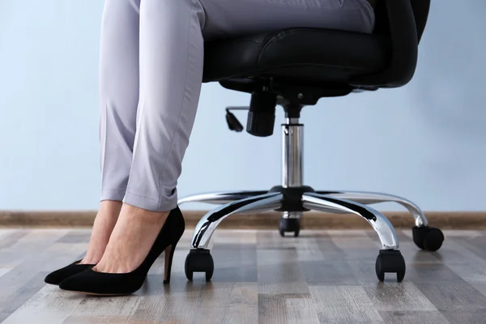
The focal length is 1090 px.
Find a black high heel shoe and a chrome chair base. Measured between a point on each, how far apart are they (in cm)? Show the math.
Black high heel shoe: pixel (138, 274), depth ≈ 217.7 cm
Chrome chair base: pixel (307, 202), depth ≈ 273.9 cm
Difference in the image plane ≈ 38.7 cm
Depth difference = 273.9 − 217.7 = 56.2 cm
Distance = √(difference in the image plane² + depth difference²) = √(38.7² + 56.2²) = 68.2 cm
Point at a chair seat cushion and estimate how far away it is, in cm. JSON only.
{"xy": [297, 55], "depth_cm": 225.8}
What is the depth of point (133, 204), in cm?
215.6
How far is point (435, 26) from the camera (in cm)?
326.6
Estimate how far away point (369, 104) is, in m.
3.290
